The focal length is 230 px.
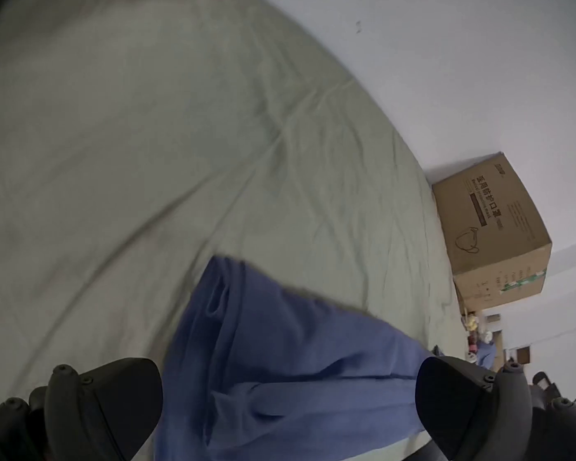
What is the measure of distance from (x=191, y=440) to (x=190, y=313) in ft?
0.280

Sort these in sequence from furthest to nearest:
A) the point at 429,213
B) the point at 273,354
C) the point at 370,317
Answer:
the point at 429,213
the point at 370,317
the point at 273,354

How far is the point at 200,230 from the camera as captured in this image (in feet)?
0.536

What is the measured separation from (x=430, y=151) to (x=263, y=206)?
3.970 ft

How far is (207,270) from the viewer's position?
15.6 cm

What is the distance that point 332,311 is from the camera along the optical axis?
21.4 centimetres

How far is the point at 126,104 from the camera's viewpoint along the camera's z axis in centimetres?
15.0

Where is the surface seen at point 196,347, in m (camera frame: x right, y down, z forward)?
(-0.058, 0.073, 0.128)

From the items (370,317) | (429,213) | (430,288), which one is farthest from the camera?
(429,213)

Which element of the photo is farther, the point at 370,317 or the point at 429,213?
the point at 429,213

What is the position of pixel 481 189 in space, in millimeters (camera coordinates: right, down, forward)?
(984, -226, 921)

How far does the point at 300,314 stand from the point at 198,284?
88 millimetres

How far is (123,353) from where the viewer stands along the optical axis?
9.8 centimetres

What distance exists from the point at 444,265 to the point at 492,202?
483mm

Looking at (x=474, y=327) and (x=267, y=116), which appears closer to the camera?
(x=267, y=116)

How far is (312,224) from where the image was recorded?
25.6 cm

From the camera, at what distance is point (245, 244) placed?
0.187 metres

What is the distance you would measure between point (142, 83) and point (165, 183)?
0.116m

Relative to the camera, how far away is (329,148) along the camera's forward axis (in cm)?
36.0

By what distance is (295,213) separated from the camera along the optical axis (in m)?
0.243

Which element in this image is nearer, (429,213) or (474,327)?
(429,213)

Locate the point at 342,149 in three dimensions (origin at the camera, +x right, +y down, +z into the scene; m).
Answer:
(0.096, -0.145, 0.395)

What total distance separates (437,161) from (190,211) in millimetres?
1336
